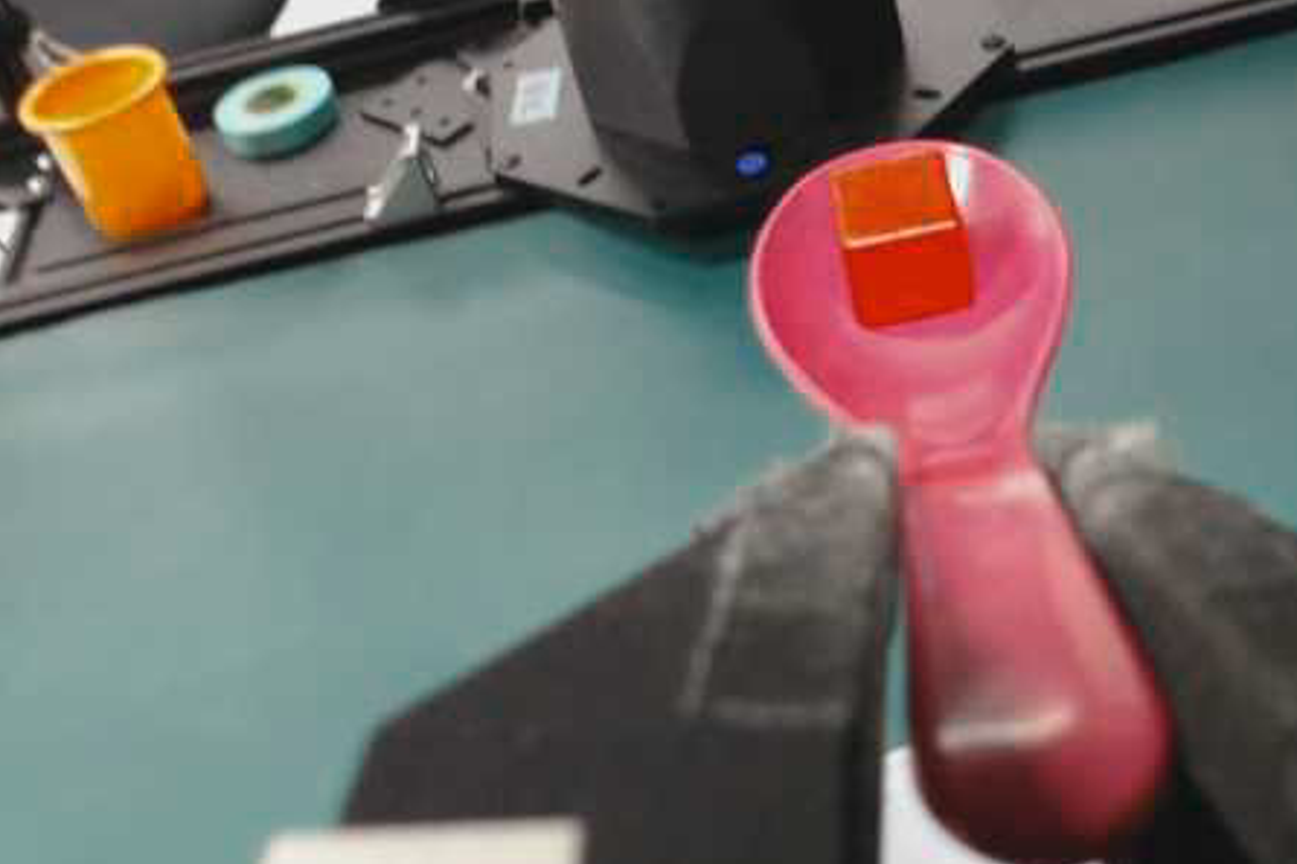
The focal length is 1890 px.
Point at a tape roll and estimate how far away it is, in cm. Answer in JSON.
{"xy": [283, 109], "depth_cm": 80.2}
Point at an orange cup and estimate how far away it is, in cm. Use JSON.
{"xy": [103, 109], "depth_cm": 75.9}
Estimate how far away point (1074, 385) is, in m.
0.567
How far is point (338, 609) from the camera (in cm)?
55.1
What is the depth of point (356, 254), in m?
0.702
